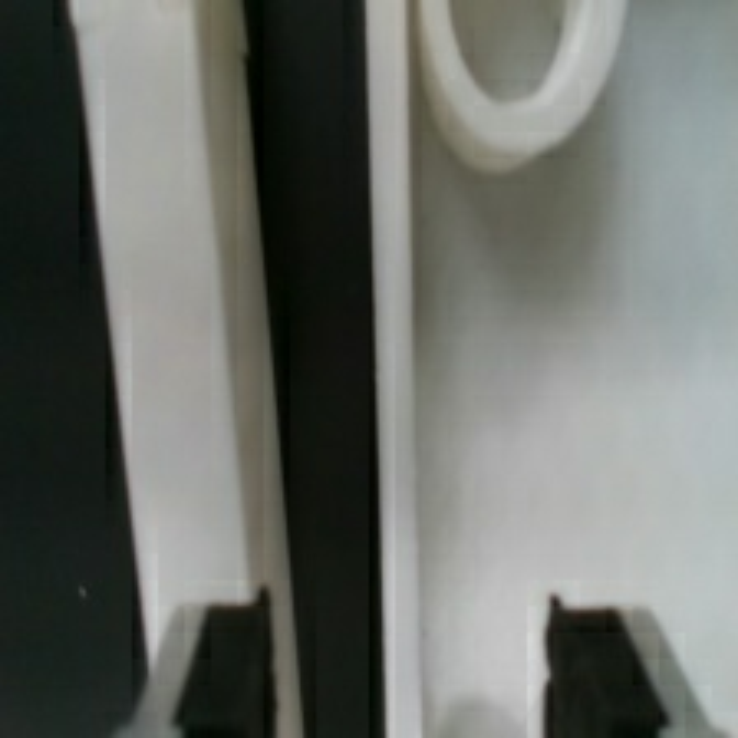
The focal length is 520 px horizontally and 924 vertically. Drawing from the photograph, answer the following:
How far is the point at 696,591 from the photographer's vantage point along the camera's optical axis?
0.382ft

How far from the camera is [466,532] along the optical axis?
11.9cm

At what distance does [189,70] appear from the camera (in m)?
0.09

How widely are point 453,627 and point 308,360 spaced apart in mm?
48

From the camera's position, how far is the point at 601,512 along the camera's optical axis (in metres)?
0.12

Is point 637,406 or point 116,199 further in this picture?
point 637,406

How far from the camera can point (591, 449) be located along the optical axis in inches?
4.53

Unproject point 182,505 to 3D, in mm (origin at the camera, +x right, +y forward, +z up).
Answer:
(-34, 93, -14)

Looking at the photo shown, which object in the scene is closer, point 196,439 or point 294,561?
point 196,439

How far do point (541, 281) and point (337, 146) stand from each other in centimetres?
4.7

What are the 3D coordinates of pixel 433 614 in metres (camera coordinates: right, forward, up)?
(0.014, 0.121, -0.033)

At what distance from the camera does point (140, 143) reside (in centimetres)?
8.8

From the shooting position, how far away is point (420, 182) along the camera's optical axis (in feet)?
0.37

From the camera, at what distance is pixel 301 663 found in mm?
125

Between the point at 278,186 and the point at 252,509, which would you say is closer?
the point at 252,509

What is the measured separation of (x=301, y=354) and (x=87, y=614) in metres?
0.06

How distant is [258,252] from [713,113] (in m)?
0.10

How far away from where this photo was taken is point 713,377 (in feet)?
0.37

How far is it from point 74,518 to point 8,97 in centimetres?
5.6

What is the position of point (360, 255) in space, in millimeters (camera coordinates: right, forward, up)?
(-3, 115, 14)

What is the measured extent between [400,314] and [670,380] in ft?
0.19
